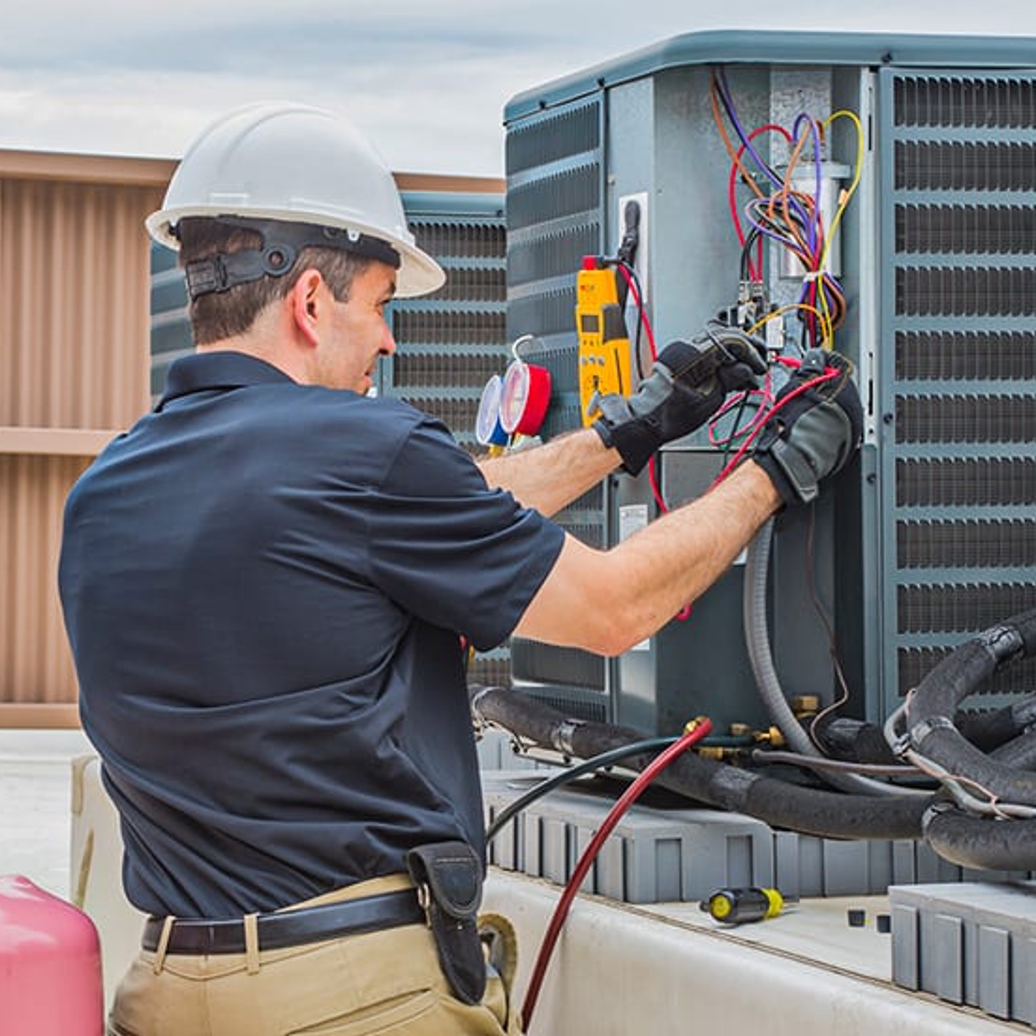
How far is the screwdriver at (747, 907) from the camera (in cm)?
291.8
